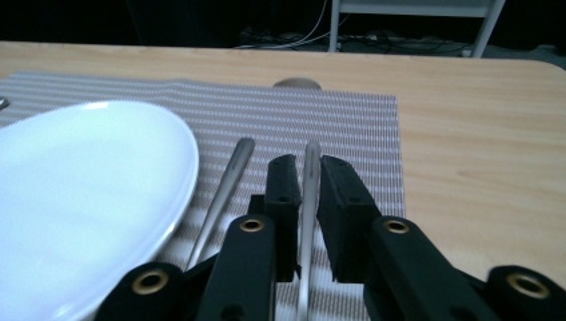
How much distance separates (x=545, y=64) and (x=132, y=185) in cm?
39.0

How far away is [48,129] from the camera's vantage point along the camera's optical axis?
0.242 m

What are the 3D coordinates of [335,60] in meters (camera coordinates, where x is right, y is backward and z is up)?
(0.059, -0.319, 0.109)

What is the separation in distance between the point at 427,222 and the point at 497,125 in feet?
0.391

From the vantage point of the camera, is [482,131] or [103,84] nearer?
[482,131]

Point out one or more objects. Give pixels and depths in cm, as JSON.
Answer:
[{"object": "fork", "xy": [230, 177], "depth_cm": 20.2}, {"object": "striped placemat", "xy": [361, 121], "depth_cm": 24.0}, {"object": "small round disc", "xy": [298, 83], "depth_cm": 29.1}, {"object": "white plate", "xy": [82, 201], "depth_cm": 19.4}]

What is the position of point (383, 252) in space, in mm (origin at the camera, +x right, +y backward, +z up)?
(22, -64, -20)

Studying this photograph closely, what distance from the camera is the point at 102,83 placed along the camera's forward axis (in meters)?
0.319

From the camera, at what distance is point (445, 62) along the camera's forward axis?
0.302m

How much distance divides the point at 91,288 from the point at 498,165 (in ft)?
0.843

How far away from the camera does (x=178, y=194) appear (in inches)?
6.88

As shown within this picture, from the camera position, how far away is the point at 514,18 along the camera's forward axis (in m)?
1.515

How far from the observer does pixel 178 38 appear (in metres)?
1.346

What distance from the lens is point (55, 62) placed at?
1.212 ft

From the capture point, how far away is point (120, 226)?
0.177m

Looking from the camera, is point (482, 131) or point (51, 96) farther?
point (51, 96)

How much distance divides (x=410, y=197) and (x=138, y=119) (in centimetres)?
21.8
